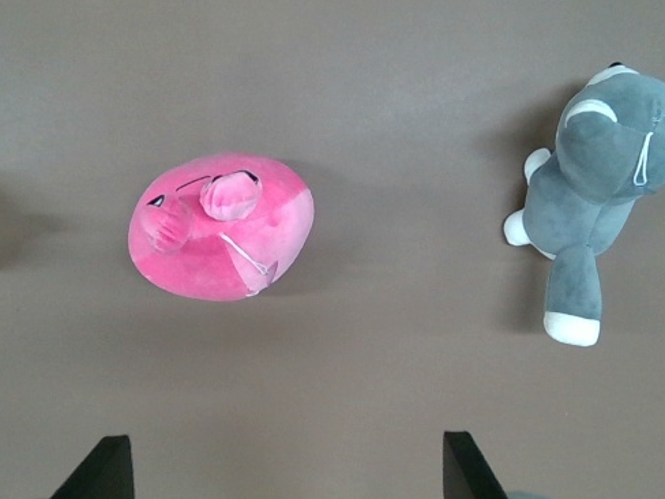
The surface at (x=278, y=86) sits 590 millimetres from the camera.
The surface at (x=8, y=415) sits 663 millimetres from the camera.
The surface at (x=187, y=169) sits 501 millimetres from the camera.
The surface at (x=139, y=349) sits 646 millimetres from the camera.
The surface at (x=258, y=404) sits 656 millimetres from the camera.
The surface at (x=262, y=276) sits 509 millimetres from the camera.
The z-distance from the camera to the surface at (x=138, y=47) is 585 millimetres.
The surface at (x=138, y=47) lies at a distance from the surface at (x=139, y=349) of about 357 millimetres.
